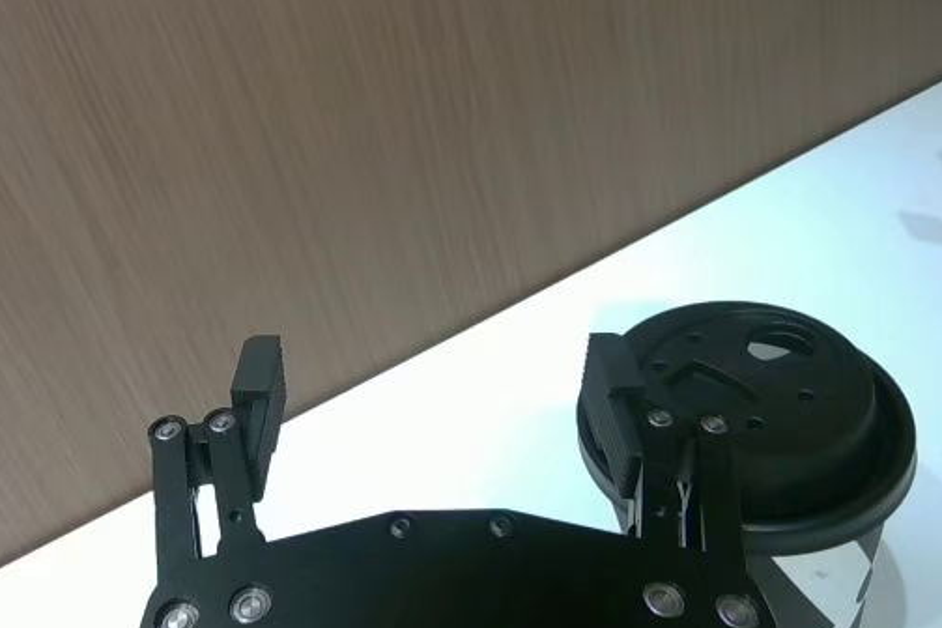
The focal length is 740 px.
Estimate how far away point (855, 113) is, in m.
0.555
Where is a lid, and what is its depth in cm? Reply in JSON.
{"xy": [817, 419], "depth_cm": 18.6}
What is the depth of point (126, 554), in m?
0.359
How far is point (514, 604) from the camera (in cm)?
11.0
